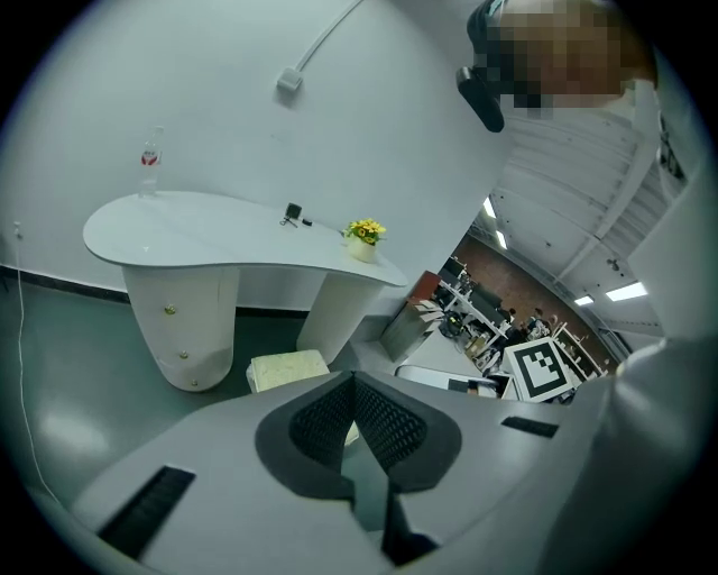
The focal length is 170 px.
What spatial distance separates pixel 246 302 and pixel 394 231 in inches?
44.67

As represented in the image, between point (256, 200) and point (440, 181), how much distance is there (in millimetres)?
1230

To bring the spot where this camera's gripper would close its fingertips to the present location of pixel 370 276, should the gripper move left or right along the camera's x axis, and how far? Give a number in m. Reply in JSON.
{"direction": "right", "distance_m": 0.043}

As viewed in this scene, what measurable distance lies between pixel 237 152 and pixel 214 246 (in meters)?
0.55

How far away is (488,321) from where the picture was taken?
9.066 feet

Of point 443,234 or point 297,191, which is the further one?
point 443,234

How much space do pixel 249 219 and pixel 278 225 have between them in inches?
4.37

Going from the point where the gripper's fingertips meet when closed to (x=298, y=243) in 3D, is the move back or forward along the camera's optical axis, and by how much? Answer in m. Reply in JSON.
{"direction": "forward", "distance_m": 0.428}

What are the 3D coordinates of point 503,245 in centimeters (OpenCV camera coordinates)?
(426.9, -123.3, 394.9)

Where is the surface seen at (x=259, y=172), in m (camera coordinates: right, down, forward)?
(-0.431, -0.515, 0.609)

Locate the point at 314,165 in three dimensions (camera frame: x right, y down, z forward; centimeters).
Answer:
(-20.1, -58.8, 70.0)

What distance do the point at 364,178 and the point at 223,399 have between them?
134.8cm

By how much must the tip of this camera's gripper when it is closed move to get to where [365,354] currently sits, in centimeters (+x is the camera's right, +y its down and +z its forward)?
(8.6, 67.0, 165.2)

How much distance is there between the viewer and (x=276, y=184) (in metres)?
0.68

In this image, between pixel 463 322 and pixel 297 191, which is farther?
pixel 463 322

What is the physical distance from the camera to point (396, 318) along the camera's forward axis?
1877 millimetres

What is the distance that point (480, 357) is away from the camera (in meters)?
2.78

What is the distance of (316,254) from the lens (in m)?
0.53

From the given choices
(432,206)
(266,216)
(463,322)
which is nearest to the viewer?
(266,216)

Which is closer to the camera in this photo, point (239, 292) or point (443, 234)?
point (239, 292)

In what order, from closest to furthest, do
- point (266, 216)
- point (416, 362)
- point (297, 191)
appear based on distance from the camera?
point (266, 216)
point (297, 191)
point (416, 362)

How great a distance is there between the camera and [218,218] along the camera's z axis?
40.9cm

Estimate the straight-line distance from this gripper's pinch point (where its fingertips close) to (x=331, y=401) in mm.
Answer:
40

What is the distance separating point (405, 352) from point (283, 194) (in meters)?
1.80

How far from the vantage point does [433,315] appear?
1.58m

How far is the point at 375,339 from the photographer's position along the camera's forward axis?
200.5 centimetres

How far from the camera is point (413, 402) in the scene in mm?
63
